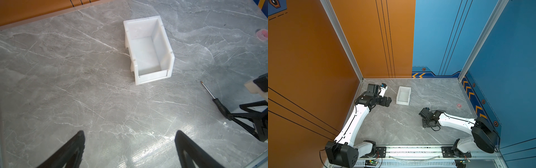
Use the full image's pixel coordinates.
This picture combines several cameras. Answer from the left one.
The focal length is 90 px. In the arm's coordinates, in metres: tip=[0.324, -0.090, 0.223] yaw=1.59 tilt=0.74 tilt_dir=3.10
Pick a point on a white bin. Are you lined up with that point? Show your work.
White bin: at (159, 36)
Spot straight below the gripper: (127, 119)
Gap right in the picture: about 0.106 m
Gap up in the picture: about 0.241 m
Picture right, in the arm's axes = (cos(yaw), sin(yaw)) = (cos(1.59), sin(1.59)) = (-0.019, 1.000)
Picture up, in the arm's axes = (-sin(yaw), cos(yaw)) = (-1.000, -0.019)
Move = gap right * picture right + gap up * picture up = 0.106 * (-0.019, 1.000) + 0.241 * (-1.000, -0.019) = (-0.243, 0.101) m
New position = tip + move = (0.324, -0.090) + (-0.243, 0.101) = (0.081, 0.011) m
Distance to move = sqrt((-0.243)^2 + 0.101^2) = 0.263 m
Lined up (within 0.02 m)? 0.263 >= 0.02, so no
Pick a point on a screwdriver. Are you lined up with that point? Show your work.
Screwdriver: at (220, 107)
Spot straight below the gripper: (127, 119)
Gap right in the picture: about 0.318 m
Gap up in the picture: about 0.032 m
Picture right, in the arm's axes = (cos(yaw), sin(yaw)) = (cos(1.59), sin(1.59)) = (-0.019, 1.000)
Picture up, in the arm's axes = (-sin(yaw), cos(yaw)) = (-1.000, -0.019)
Move = gap right * picture right + gap up * picture up = 0.318 * (-0.019, 1.000) + 0.032 * (-1.000, -0.019) = (-0.038, 0.317) m
New position = tip + move = (0.324, -0.090) + (-0.038, 0.317) = (0.286, 0.227) m
Distance to move = sqrt((-0.038)^2 + 0.317^2) = 0.319 m
Lined up (within 0.02 m)? 0.319 >= 0.02, so no
